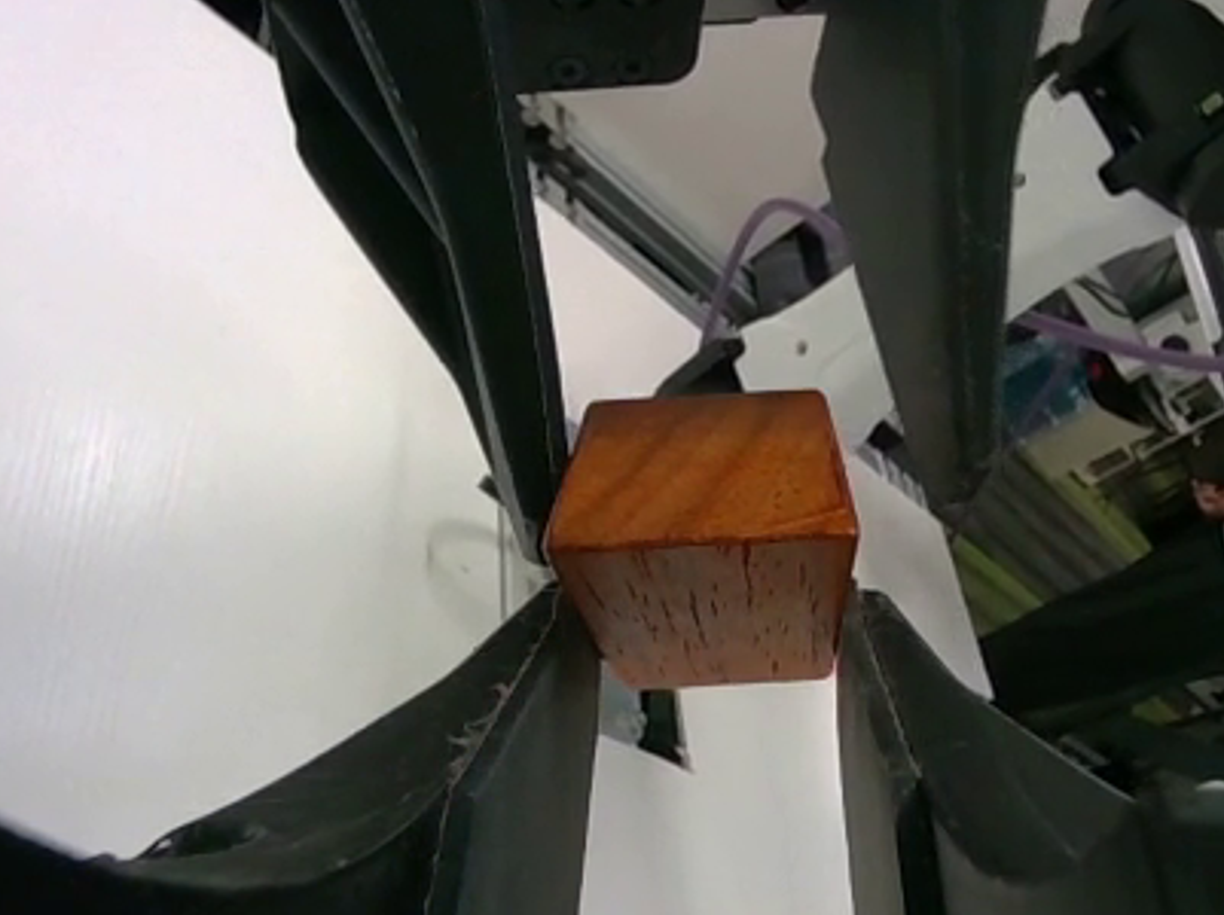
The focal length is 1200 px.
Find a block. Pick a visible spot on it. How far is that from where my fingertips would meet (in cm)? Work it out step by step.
Where the fingertips would meet: pixel (714, 611), depth ≈ 14.9 cm
Block: pixel (703, 538), depth ≈ 12.1 cm
Ahead = object depth − fingertip depth = 12.1 − 14.9 = -2.8 cm
Right of the fingertips ≈ 0.0 cm
Down from the fingertips ≈ -1.1 cm
Total distance = √(ahead² + right² + down²) = √((-2.8)² + 0.0² + (-1.1)²) = 3.0 cm
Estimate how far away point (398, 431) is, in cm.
58.1
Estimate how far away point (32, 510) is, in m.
0.40
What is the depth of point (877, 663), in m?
0.11
